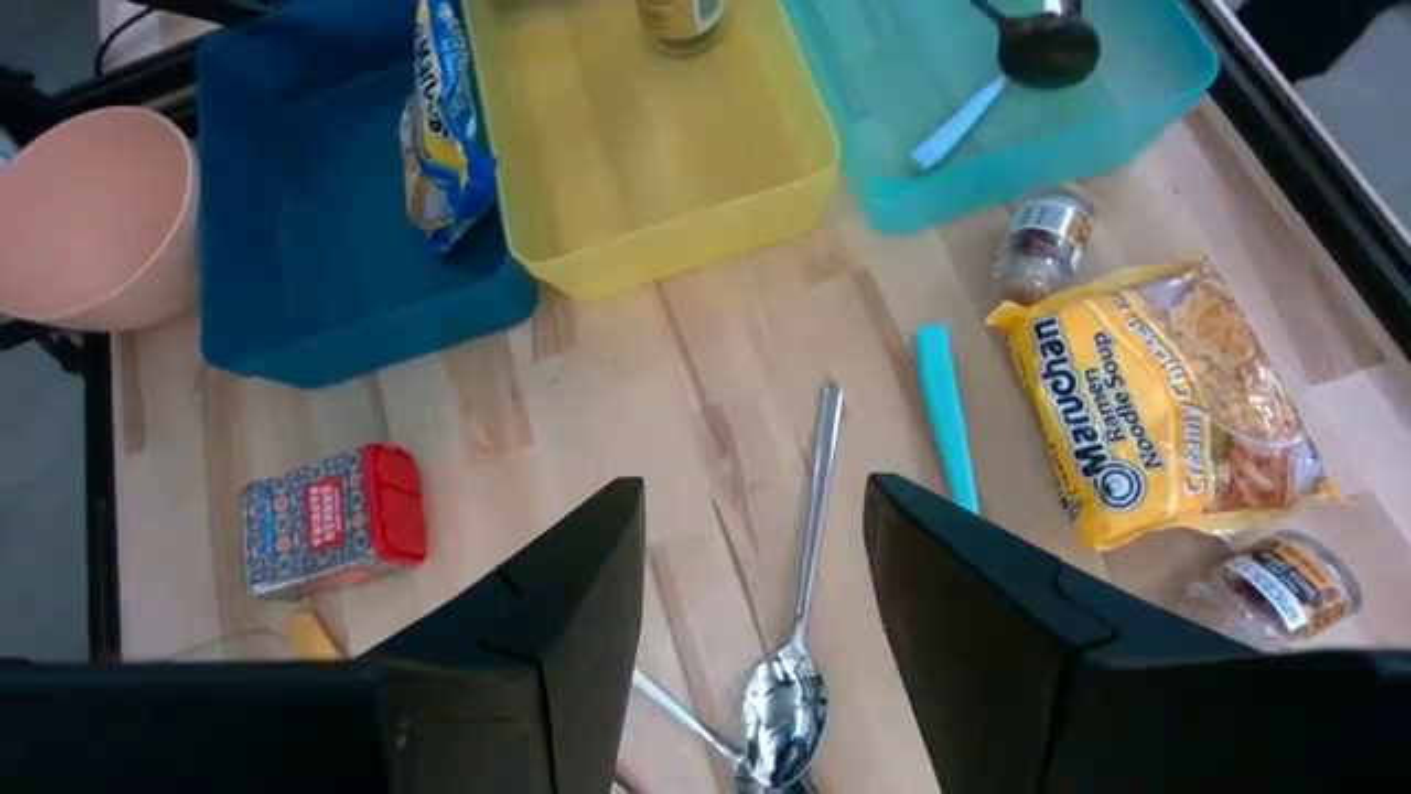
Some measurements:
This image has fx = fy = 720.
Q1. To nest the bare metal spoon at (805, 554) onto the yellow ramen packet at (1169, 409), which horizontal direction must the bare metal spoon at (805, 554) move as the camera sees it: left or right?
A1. right

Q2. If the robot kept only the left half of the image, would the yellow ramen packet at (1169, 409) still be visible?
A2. no

